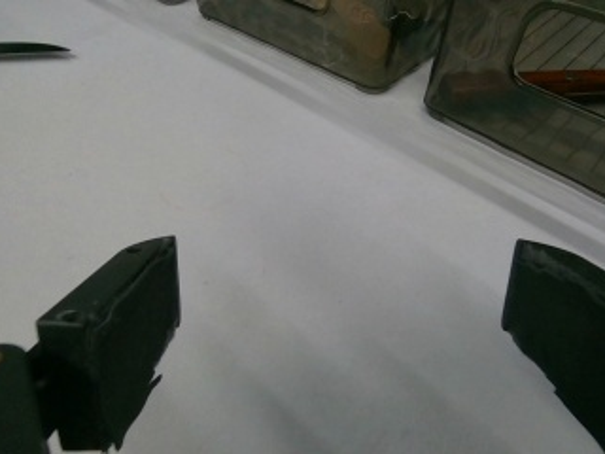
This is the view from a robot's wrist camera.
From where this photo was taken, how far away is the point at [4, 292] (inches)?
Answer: Roughly 5.7 in.
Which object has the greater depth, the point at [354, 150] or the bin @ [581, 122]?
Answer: The point at [354, 150] is deeper.
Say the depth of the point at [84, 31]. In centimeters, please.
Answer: That's 26.6 cm.
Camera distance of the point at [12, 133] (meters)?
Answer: The point at [12, 133] sits about 0.201 m away.
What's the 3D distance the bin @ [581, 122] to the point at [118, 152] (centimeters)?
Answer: That's roughly 19.4 cm.
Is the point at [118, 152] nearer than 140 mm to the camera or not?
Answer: no
